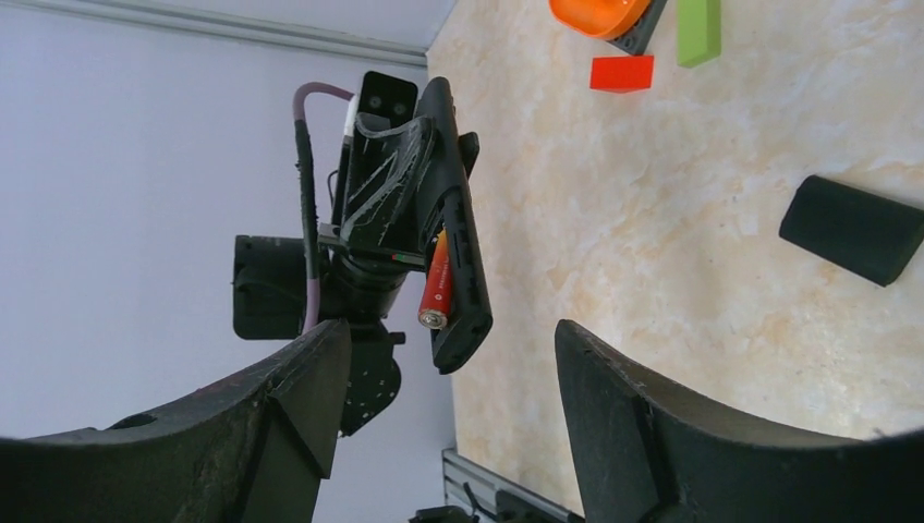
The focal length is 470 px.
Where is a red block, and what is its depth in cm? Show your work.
Position in the image: (620, 73)
Opposite edges: (591, 74), (652, 74)
Span in the image = 652 - 591 = 61 px
Real span ≈ 4.8 cm
Distance = focal length × real span / span in the image = 470 × 4.8 / 61 = 37.0 cm
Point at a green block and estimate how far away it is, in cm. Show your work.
Position in the image: (704, 53)
Opposite edges: (677, 33), (720, 33)
Span in the image = 720 - 677 = 43 px
Real span ≈ 2.8 cm
Distance = focal length × real span / span in the image = 470 × 2.8 / 43 = 30.6 cm
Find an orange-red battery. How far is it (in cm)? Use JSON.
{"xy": [434, 311], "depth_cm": 15.5}
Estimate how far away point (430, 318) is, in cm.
15.8
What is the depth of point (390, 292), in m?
0.343
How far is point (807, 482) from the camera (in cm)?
4.6
